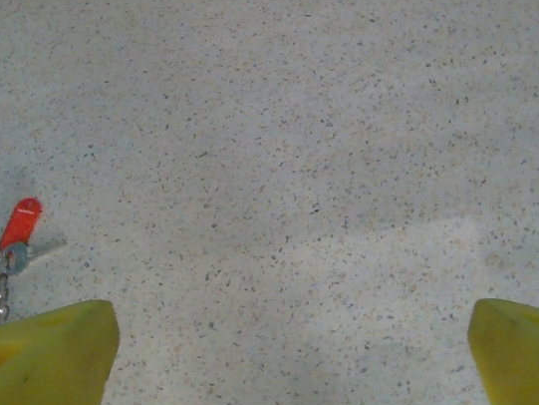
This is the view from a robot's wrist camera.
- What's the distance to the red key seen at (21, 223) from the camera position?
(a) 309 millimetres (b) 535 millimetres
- (a) 309 millimetres
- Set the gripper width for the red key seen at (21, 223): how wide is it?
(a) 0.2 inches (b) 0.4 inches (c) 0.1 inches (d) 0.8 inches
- (d) 0.8 inches
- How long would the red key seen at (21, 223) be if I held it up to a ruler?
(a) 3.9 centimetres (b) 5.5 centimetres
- (a) 3.9 centimetres
